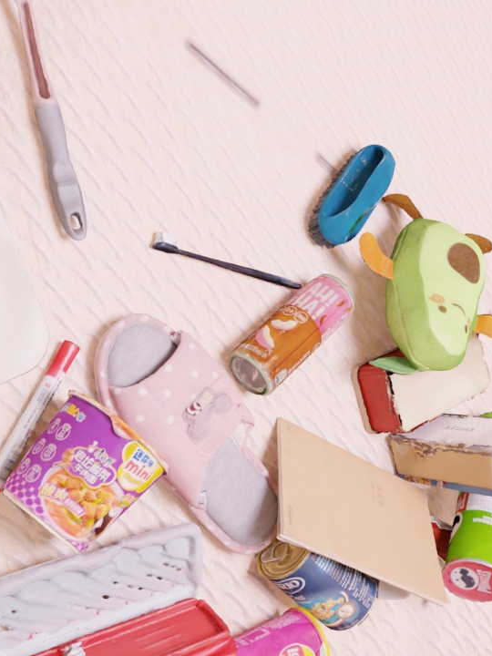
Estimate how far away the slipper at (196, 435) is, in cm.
78.5
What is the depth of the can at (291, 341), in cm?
86.1
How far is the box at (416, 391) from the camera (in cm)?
97.4
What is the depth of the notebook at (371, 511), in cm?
86.5
